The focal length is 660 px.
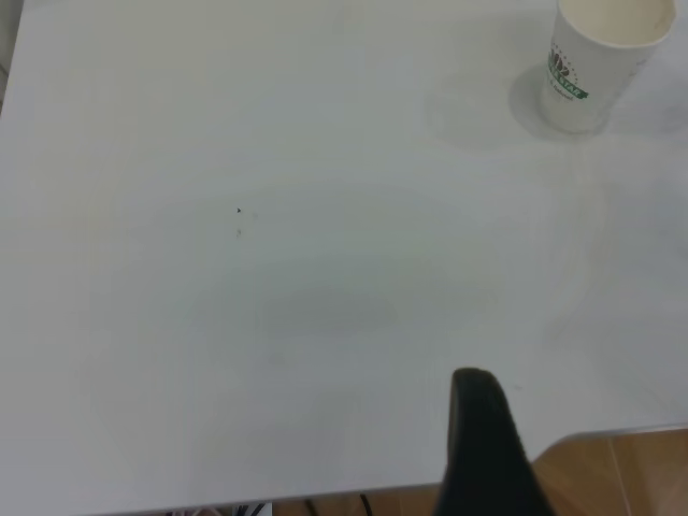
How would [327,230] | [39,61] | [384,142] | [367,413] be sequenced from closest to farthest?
[367,413], [327,230], [384,142], [39,61]

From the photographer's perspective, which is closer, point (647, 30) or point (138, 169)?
point (647, 30)

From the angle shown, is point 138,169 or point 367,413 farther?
point 138,169

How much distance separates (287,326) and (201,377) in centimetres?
7.4

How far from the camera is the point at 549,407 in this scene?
0.476 meters

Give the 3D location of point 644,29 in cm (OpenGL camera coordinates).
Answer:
(22.0, 17.8, -49.9)

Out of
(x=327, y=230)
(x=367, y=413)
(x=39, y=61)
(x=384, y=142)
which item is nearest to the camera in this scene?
(x=367, y=413)

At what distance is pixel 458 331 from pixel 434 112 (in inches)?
8.25

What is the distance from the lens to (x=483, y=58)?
62.0cm

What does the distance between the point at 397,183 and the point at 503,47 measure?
18.2 cm

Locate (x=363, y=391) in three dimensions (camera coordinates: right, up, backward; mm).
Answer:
(9, -93, -484)

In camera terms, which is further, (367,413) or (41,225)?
(41,225)

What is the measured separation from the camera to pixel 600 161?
56.7 cm

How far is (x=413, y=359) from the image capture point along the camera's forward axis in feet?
1.621

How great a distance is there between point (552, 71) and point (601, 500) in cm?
96.5

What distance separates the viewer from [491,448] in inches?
3.77

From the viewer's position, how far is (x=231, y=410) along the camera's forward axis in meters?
0.480

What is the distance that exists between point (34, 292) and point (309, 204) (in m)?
0.228

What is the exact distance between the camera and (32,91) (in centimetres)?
61.3

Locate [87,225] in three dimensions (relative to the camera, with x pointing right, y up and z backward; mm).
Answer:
(-219, 34, -550)

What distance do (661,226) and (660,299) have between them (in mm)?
66

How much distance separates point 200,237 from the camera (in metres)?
0.543

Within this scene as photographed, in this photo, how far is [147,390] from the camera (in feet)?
1.601
